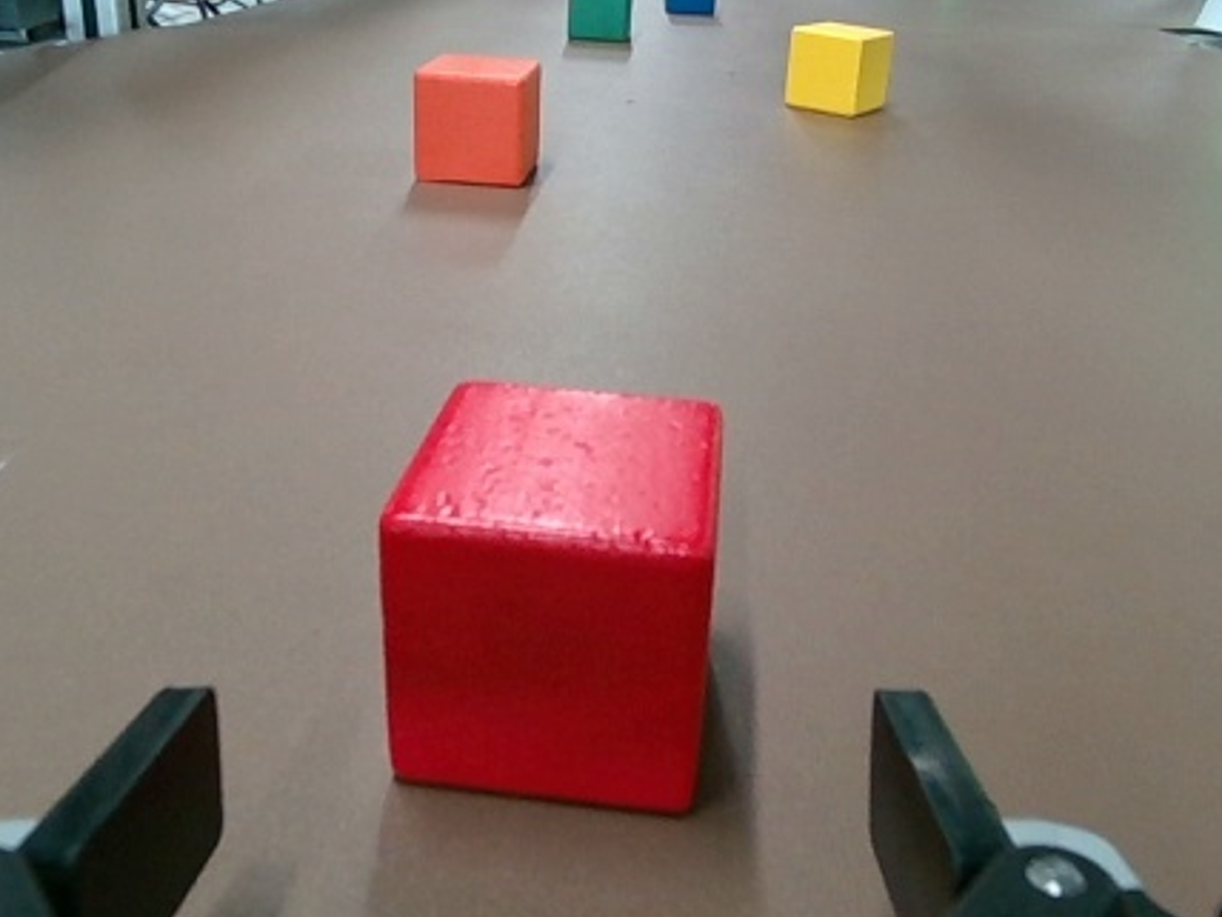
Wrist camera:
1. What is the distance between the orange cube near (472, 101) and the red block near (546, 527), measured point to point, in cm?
34.8 cm
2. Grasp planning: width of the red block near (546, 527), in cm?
4.8 cm
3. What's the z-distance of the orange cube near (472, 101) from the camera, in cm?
48.6 cm
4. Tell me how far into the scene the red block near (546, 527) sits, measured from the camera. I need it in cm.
16.3 cm
